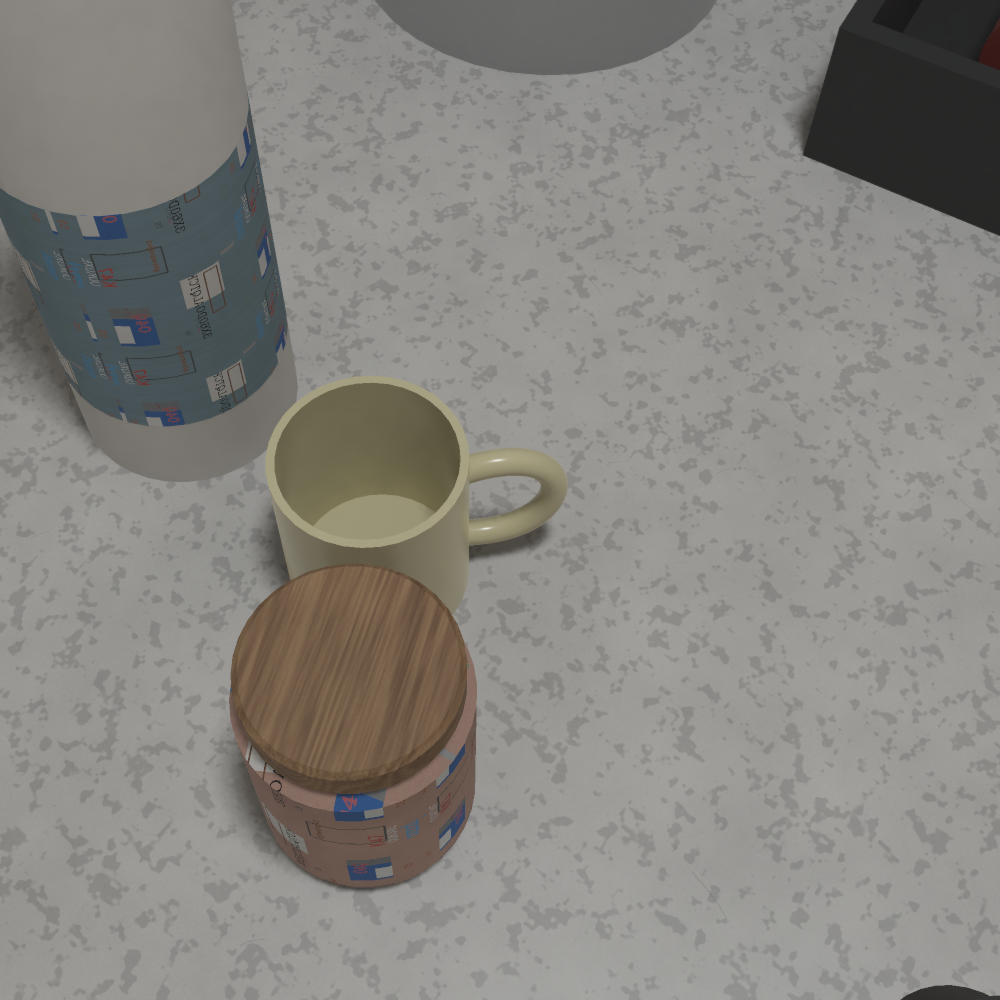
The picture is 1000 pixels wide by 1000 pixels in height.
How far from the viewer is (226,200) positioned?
451 millimetres

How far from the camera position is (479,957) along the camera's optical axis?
46.9cm

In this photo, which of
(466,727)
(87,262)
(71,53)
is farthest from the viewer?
(87,262)

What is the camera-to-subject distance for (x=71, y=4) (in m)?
0.362

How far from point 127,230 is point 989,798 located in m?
0.352

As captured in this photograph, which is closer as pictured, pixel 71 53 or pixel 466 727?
pixel 71 53

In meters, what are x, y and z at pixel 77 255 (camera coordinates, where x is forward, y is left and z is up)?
(0.444, 0.133, 0.077)

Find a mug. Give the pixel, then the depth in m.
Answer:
(392, 484), 0.548 m

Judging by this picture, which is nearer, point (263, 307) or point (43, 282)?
point (43, 282)

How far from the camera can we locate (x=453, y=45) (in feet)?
2.234

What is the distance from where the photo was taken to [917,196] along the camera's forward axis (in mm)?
643

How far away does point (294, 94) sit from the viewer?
672 millimetres

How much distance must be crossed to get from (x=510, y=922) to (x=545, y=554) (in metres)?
0.142

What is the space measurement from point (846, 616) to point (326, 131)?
1.080 feet

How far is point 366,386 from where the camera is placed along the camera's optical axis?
19.34 inches

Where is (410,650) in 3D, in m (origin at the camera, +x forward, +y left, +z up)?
(0.409, 0.026, -0.044)

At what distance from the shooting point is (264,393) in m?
0.542

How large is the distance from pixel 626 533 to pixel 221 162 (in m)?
0.214
